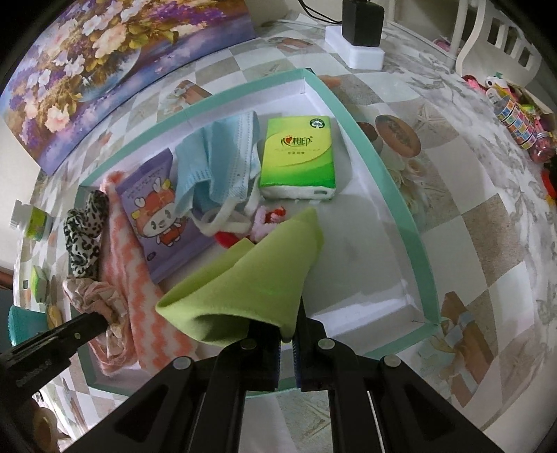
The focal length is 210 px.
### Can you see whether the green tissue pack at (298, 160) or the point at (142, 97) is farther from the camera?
the point at (142, 97)

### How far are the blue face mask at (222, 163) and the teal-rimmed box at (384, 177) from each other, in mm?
108 mm

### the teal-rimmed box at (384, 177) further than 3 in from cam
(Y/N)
Y

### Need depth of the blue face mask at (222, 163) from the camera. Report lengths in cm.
13.6 cm

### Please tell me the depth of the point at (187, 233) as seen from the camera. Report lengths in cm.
13.9 cm

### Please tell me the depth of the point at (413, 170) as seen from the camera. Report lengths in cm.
14.7 cm

